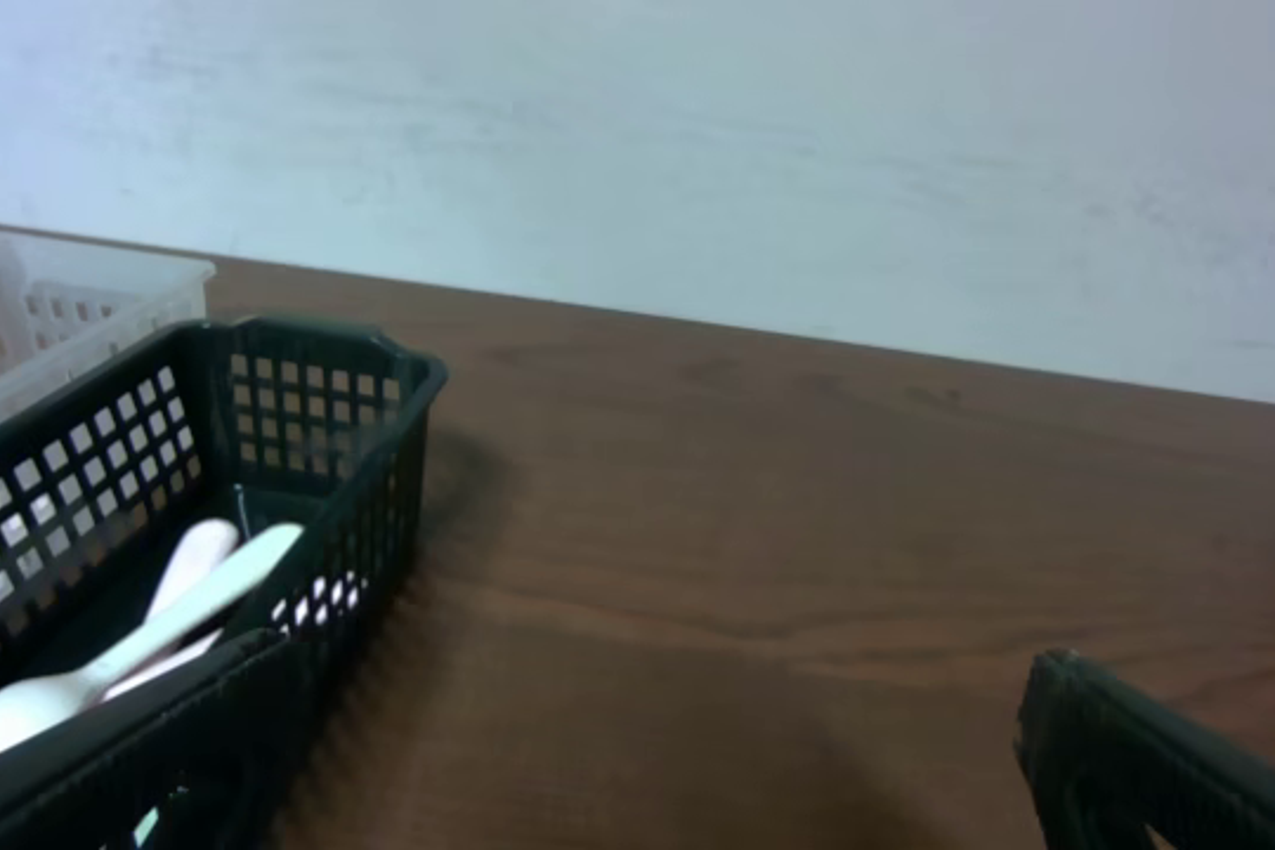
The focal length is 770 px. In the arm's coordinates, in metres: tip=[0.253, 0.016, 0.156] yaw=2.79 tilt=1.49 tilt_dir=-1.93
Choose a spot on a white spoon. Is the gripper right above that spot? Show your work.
White spoon: pixel (36, 704)
Spot straight below the gripper: below the picture
Gap right in the picture ≈ -0.192 m
Gap up in the picture ≈ 0.101 m
Picture right, in the arm's axes = (cos(yaw), sin(yaw)) = (cos(2.79), sin(2.79)) = (-0.939, 0.344)
Picture up, in the arm's axes = (-sin(yaw), cos(yaw)) = (-0.344, -0.939)
Move = gap right * picture right + gap up * picture up = -0.192 * (-0.939, 0.344) + 0.101 * (-0.344, -0.939) = (0.146, -0.161) m
Goal = tip + move = (0.253, 0.016) + (0.146, -0.161) = (0.399, -0.145) m
Length of the move = sqrt(0.146^2 + (-0.161)^2) = 0.217 m
Lined up (within 0.02 m)? 0.217 >= 0.02, so no
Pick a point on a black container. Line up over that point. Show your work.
Black container: pixel (251, 423)
Spot straight below the gripper: below the picture
Gap right in the picture ≈ -0.189 m
Gap up in the picture ≈ 0.253 m
Picture right, in the arm's axes = (cos(yaw), sin(yaw)) = (cos(2.79), sin(2.79)) = (-0.939, 0.344)
Picture up, in the arm's axes = (-sin(yaw), cos(yaw)) = (-0.344, -0.939)
Move = gap right * picture right + gap up * picture up = -0.189 * (-0.939, 0.344) + 0.253 * (-0.344, -0.939) = (0.090, -0.303) m
Goal = tip + move = (0.253, 0.016) + (0.090, -0.303) = (0.343, -0.287) m
Length of the move = sqrt(0.090^2 + (-0.303)^2) = 0.316 m
Lined up already (within 0.02 m)? 0.316 >= 0.02, so no
